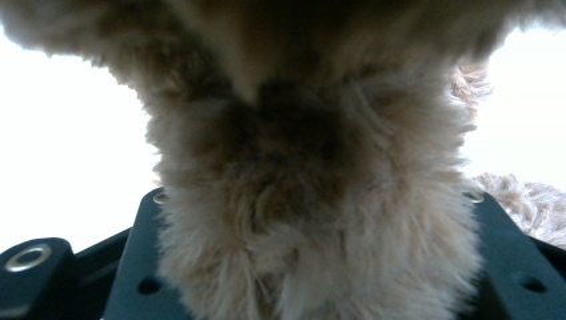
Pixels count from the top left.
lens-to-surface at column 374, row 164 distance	60 mm
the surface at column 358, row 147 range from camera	60 mm
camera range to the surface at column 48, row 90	234 mm
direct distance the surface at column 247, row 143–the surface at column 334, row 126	19 mm
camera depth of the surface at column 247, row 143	62 mm
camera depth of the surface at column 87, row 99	225 mm
